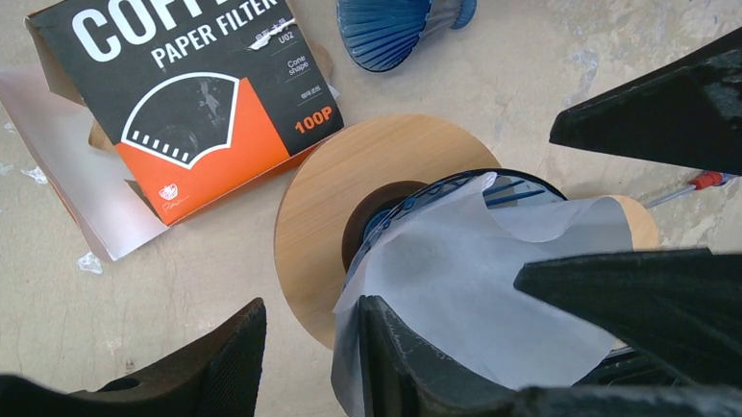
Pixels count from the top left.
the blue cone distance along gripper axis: 22.9 centimeters
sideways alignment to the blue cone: right 4.0 centimeters
